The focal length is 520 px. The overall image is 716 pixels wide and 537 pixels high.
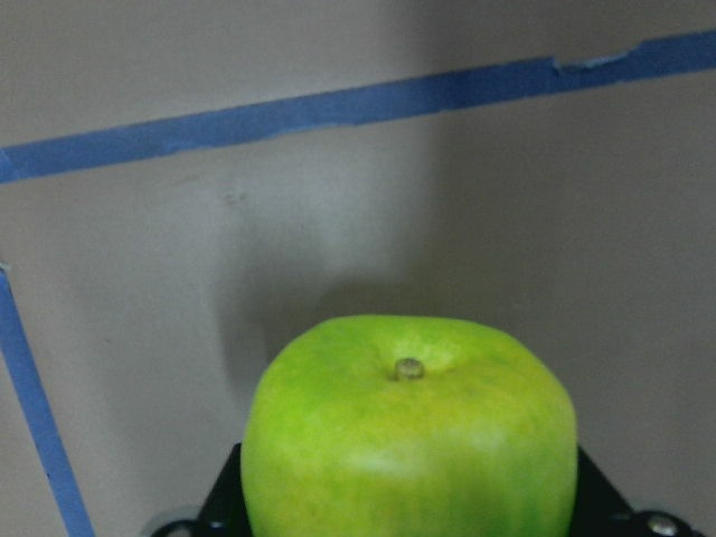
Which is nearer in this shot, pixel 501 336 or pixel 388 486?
pixel 388 486

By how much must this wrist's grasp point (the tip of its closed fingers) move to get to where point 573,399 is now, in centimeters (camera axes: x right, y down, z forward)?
(5.7, -1.5, 0.9)

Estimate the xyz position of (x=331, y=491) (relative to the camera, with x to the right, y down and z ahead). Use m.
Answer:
(-0.006, 0.047, 0.109)

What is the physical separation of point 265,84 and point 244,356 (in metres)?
0.084

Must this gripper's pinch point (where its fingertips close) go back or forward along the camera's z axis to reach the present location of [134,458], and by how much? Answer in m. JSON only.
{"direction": "forward", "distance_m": 0.019}

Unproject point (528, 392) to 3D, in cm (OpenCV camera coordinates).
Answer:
(4.1, 3.0, 12.8)

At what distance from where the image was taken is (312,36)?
0.462 ft

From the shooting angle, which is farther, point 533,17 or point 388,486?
point 533,17

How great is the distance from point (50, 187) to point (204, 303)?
0.056m

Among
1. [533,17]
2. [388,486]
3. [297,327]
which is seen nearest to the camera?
[388,486]

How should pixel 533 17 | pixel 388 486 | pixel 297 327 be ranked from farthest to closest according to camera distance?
pixel 297 327
pixel 533 17
pixel 388 486

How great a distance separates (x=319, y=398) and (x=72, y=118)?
0.107 metres

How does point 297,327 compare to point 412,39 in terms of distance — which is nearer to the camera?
point 412,39

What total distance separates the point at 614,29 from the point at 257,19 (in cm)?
9.6

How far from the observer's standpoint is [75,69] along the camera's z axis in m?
0.145

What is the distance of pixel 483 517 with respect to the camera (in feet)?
0.358

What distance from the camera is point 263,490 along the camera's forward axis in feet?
0.390

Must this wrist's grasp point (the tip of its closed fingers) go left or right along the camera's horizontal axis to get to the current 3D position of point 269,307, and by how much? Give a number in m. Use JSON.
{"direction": "left", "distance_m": 0.041}

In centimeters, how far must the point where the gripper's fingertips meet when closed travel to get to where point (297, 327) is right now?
5.1

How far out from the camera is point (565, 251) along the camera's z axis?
6.11 inches

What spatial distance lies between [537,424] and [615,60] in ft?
0.324

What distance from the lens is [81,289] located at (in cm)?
16.3

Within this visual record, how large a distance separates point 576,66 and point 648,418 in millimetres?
114

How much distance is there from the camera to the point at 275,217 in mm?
155

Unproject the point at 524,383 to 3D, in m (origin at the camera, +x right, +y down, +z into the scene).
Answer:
(0.041, 0.028, 0.130)

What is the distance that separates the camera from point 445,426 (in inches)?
4.49

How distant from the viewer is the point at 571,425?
13.3 cm
